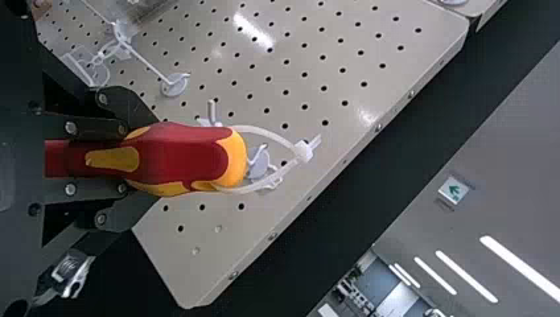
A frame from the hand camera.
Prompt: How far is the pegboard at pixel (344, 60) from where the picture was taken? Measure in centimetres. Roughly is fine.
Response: around 31 centimetres

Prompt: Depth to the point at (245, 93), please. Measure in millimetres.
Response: around 323 millimetres

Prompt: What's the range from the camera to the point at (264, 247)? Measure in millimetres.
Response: around 273 millimetres

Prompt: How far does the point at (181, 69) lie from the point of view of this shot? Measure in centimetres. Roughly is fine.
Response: around 36 centimetres

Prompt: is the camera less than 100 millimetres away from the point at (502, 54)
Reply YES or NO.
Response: NO

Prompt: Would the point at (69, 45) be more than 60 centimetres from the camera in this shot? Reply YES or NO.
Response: NO

